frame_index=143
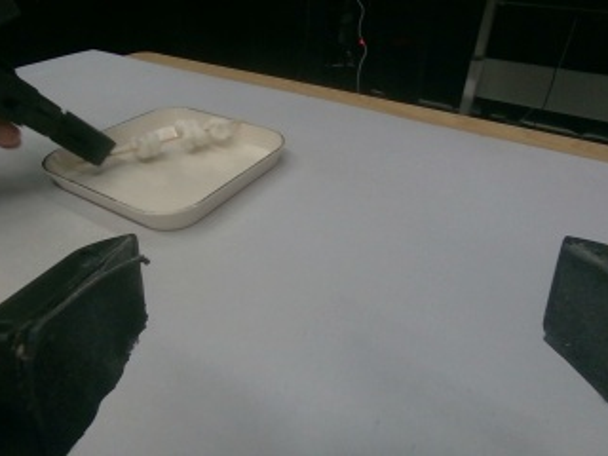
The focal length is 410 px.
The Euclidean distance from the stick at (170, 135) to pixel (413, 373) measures 31 cm.
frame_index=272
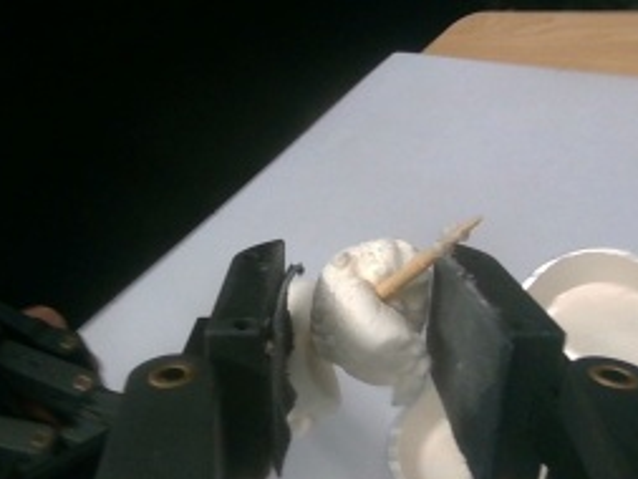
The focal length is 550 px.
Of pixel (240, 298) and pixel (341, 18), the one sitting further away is pixel (341, 18).
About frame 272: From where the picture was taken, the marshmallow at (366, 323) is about 9 cm away.
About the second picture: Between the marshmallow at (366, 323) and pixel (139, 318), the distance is 42 cm.
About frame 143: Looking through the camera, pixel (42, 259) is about 25 cm away.
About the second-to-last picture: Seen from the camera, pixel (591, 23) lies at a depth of 136 cm.
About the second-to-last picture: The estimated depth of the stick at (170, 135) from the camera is 39 cm.
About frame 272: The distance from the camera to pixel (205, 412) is 6 cm.
